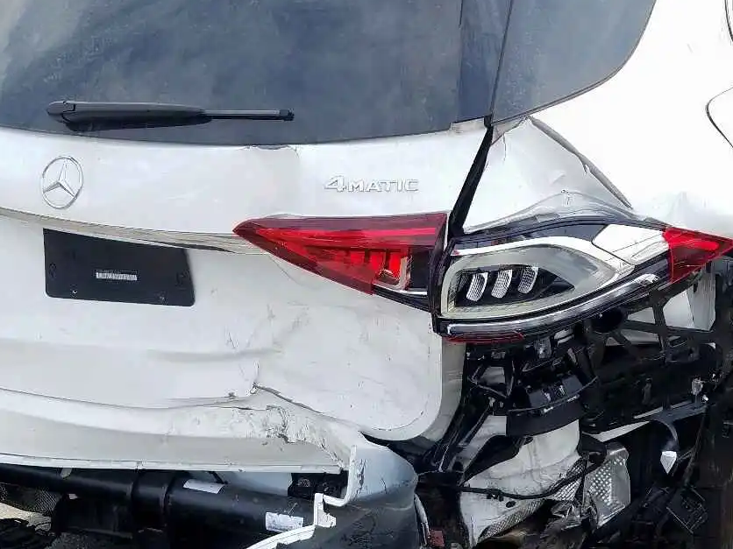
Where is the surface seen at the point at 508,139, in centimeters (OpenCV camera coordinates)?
(25, -24, 216)

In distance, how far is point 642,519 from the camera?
2.43 meters

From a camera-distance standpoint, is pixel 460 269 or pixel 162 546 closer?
pixel 460 269

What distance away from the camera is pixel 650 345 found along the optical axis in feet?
7.50

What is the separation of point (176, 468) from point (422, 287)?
650 millimetres

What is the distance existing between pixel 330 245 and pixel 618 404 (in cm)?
62

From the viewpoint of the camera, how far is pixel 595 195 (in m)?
2.16

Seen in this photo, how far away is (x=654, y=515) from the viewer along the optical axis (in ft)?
7.98

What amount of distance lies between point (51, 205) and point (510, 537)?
1.09 metres

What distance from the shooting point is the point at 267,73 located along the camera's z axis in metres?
2.29

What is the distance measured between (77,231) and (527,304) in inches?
34.7

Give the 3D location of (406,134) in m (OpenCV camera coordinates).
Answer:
(0.07, -0.25, 2.17)

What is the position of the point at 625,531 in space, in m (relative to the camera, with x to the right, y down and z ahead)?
(0.52, 0.52, 2.46)

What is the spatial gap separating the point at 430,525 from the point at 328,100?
0.80 metres

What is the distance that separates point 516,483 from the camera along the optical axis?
227cm

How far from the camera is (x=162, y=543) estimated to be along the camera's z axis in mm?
2460

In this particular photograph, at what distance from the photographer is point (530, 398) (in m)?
2.19

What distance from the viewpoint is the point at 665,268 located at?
2178mm

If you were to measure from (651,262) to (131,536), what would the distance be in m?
1.19
